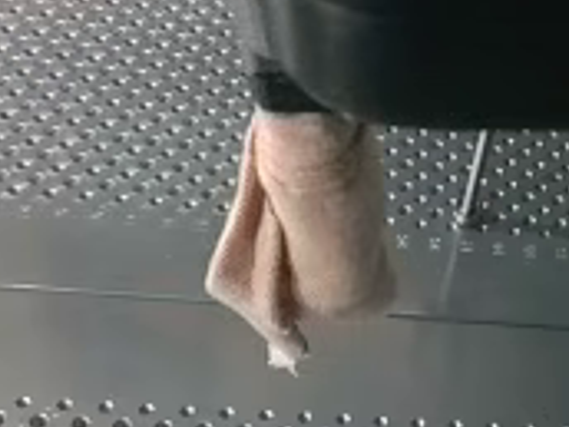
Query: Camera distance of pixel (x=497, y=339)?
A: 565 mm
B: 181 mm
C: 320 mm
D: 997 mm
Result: A
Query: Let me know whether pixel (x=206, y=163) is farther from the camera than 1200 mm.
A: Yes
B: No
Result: B
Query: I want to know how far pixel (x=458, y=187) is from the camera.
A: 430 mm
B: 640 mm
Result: B
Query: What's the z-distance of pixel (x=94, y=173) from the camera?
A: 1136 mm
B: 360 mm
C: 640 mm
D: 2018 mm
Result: C
